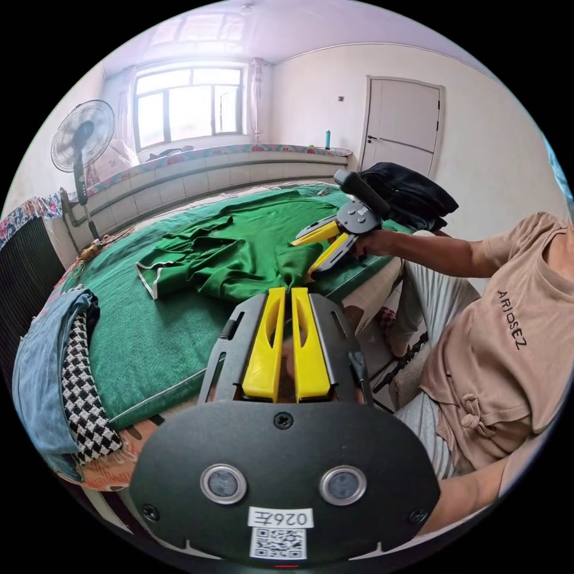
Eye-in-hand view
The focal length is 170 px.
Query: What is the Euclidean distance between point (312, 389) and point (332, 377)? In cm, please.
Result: Straight-line distance, point (312, 389) to point (332, 377): 1.0 centimeters.
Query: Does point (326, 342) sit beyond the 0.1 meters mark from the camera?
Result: no
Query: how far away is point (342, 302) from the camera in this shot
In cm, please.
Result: Point (342, 302) has a depth from the camera of 36.6 centimeters.
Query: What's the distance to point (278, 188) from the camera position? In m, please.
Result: Point (278, 188) is at a depth of 1.064 meters.
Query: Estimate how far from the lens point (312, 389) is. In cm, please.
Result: Seen from the camera, point (312, 389) lies at a depth of 6.2 centimeters.
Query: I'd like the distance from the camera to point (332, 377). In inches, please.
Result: Looking through the camera, point (332, 377) is about 2.6 inches away.
